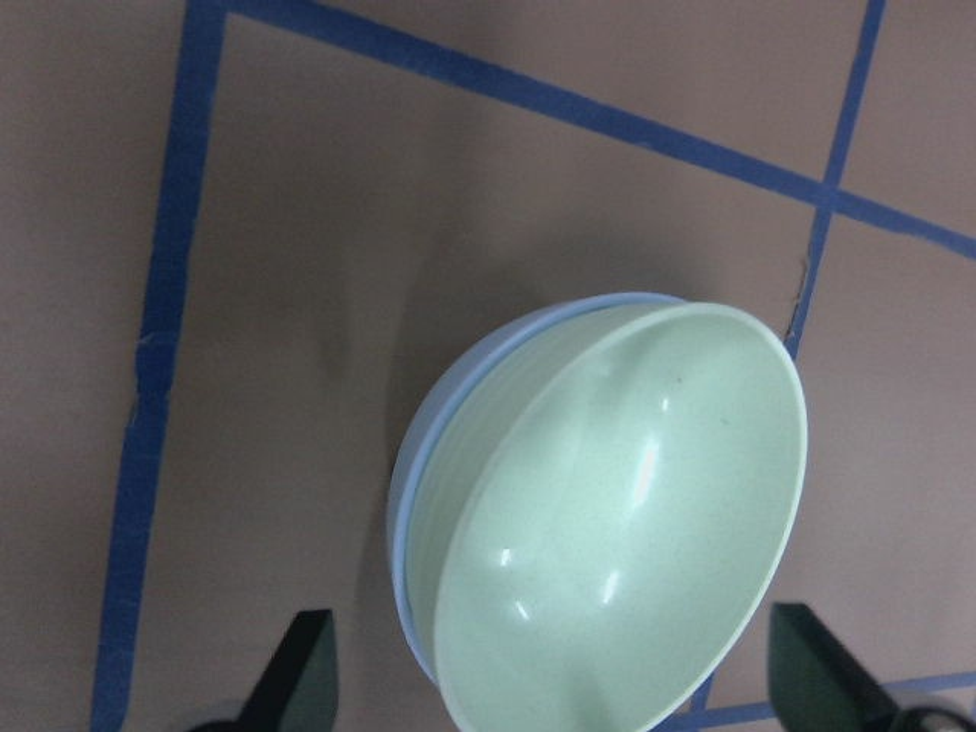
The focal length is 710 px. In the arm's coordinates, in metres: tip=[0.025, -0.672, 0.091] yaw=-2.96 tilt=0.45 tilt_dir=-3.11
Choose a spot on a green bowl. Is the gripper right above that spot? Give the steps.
Green bowl: at (607, 496)
Spot straight below the gripper: (415, 495)
Offset right in the image ≈ 0.070 m
Offset up in the image ≈ -0.009 m
Image right, in the arm's axes = (cos(yaw), sin(yaw)) = (cos(-2.96), sin(-2.96)) = (-0.984, -0.181)
Image up, in the arm's axes = (-sin(yaw), cos(yaw)) = (0.181, -0.984)
Move = offset right × image right + offset up × image up = 0.070 × (-0.984, -0.181) + (-0.009) × (0.181, -0.984) = (-0.071, -0.004) m
New position = tip + move = (0.025, -0.672) + (-0.071, -0.004) = (-0.046, -0.676) m
Length of the move = √((-0.071)² + (-0.004)²) = 0.071 m
Lined up (within 0.02 m)? 0.071 ≥ 0.02, so no
